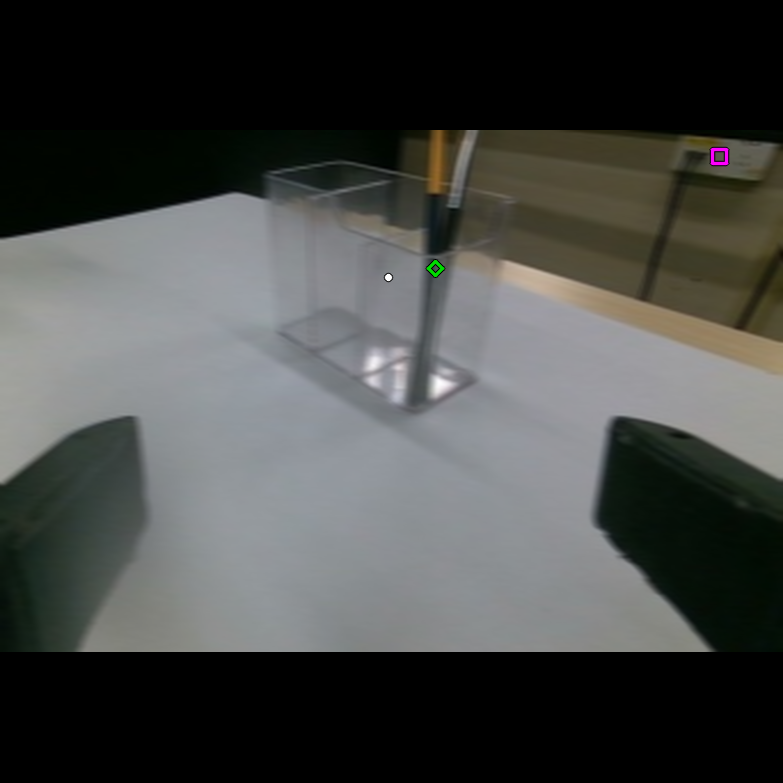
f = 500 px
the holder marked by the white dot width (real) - 129 millimeters.
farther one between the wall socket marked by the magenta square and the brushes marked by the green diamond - The wall socket.
